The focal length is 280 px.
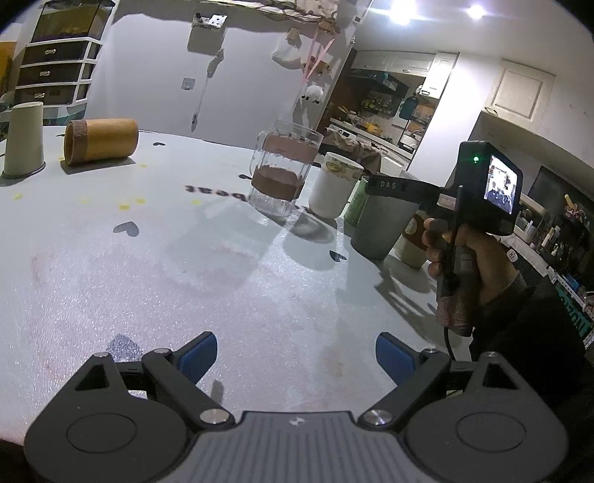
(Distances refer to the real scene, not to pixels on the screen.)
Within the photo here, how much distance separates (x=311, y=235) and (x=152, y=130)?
1133mm

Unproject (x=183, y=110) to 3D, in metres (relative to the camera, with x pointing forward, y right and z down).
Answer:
(1.056, -0.521, -0.746)

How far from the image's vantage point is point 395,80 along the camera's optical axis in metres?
2.491

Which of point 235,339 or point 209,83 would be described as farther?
point 209,83

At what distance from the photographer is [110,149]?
34.9 centimetres

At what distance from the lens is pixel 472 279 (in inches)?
8.59

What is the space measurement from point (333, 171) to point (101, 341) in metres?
0.384

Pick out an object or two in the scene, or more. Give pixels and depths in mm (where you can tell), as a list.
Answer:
- desk (167, 260): 240 mm
- pale upturned cup (24, 139)
- tan cylinder (100, 140): 322 mm

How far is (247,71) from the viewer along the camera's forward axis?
1.031m

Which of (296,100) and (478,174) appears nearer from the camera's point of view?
(478,174)

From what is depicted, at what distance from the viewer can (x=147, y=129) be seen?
1.038 m

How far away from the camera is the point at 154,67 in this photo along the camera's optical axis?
2.844ft

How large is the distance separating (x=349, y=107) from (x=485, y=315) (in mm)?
3834

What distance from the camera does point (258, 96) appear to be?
44.42 inches

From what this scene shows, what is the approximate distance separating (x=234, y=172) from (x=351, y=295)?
347 millimetres

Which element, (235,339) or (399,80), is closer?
(235,339)

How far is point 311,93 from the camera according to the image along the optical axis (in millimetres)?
1155

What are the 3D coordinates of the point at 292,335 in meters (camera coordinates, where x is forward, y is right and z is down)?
(0.225, -0.003, 0.053)
